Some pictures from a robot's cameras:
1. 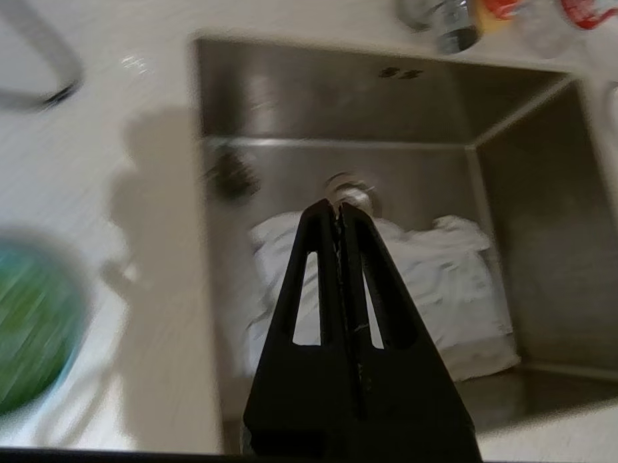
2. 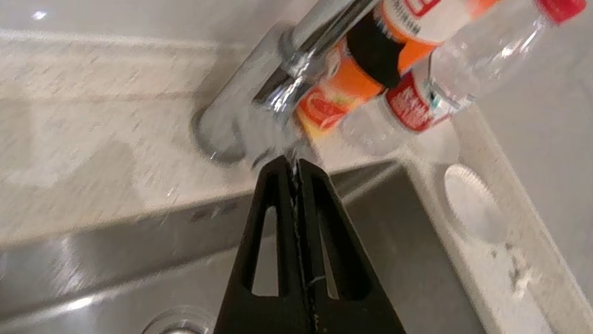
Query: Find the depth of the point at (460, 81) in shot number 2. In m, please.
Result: About 0.349 meters.
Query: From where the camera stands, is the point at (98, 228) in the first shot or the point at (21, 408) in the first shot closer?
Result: The point at (21, 408) in the first shot.
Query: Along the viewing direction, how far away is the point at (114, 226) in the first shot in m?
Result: About 0.347 meters.
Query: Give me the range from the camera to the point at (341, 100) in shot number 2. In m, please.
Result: About 0.336 meters.
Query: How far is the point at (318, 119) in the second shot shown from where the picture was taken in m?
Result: About 0.359 meters.
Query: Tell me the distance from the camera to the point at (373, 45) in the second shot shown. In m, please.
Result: About 0.296 meters.
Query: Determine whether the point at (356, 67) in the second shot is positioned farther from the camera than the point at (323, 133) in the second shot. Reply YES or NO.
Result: NO.
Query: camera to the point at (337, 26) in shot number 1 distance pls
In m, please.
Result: About 0.477 meters.
